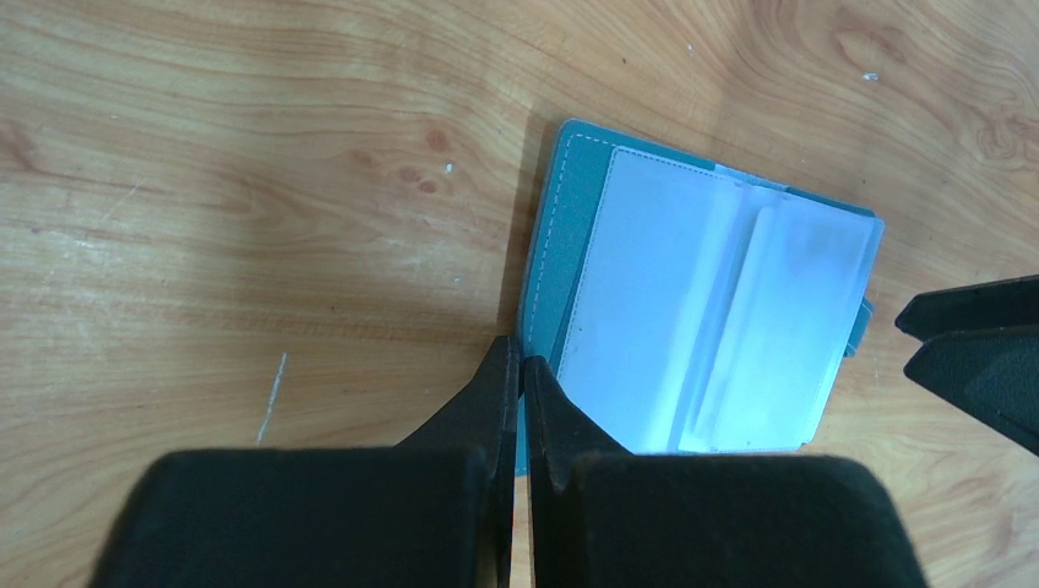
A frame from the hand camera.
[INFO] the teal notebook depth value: 14.2 centimeters.
